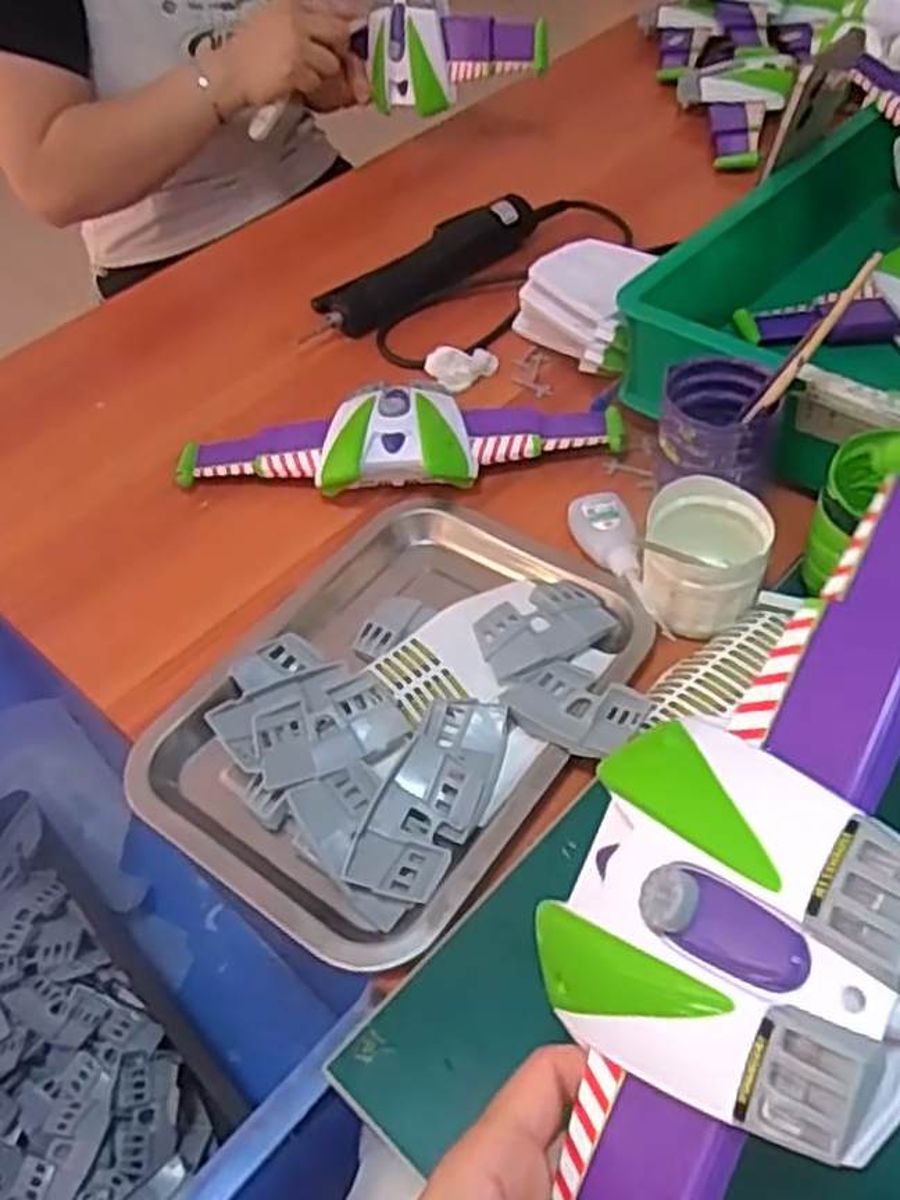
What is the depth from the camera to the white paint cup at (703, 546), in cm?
50.8
